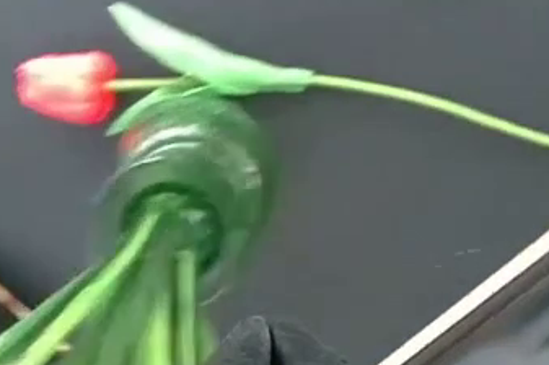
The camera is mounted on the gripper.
Along the viewing direction, how far away is the red tulip located at <62, 79>? Use meters. Number only. 0.244
Jaw opening for the red tulip located at <62, 79>? Use meters. Number only. 0.042
